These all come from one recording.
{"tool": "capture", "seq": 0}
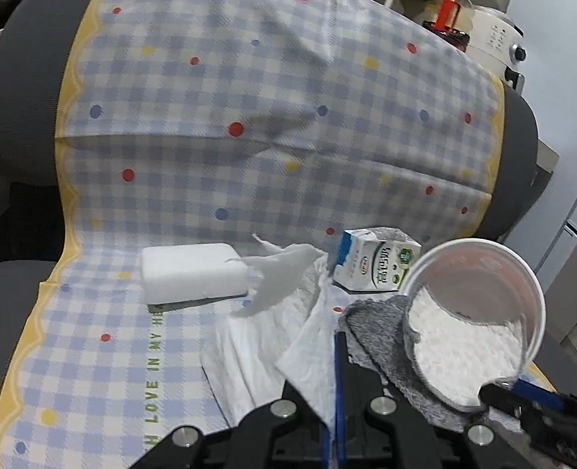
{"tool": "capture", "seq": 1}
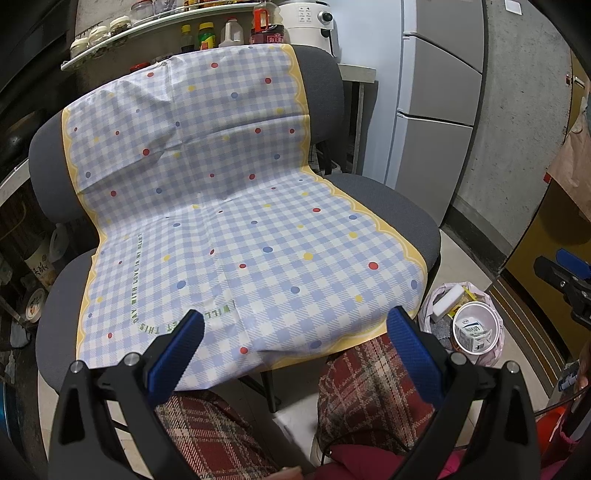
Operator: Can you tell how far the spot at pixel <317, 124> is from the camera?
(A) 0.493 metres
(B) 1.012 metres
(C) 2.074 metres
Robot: (A)
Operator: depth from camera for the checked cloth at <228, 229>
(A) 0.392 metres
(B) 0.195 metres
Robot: (A)
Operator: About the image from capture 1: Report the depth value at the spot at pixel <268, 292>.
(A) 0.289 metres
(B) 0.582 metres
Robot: (A)
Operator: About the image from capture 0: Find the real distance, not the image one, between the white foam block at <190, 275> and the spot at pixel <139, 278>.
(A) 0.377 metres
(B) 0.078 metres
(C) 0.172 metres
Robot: (B)
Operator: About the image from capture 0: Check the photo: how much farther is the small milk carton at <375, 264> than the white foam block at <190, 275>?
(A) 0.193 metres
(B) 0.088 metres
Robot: (B)
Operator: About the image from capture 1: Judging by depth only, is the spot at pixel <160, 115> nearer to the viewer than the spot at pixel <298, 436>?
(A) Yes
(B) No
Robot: (A)
